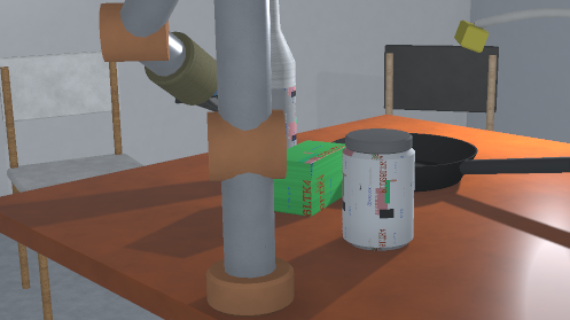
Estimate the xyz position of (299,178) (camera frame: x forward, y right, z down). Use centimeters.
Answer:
(107.4, 2.0, 2.5)

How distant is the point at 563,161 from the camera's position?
42.00 inches

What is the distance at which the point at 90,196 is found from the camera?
119.4 centimetres

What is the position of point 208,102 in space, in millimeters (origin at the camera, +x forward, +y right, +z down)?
(1094, -105, -78)

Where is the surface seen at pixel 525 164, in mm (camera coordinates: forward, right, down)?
(1106, 336, 6)

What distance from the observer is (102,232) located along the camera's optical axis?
1.034 meters

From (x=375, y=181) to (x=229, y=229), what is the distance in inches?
8.60

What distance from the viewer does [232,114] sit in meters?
0.745

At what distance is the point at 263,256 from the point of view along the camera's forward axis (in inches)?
30.80

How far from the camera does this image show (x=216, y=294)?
0.782 m

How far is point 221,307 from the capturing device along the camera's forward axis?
78.0 centimetres

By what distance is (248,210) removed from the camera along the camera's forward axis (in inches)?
30.18

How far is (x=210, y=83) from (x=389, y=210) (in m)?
0.281

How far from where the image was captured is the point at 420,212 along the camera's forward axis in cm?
108.7
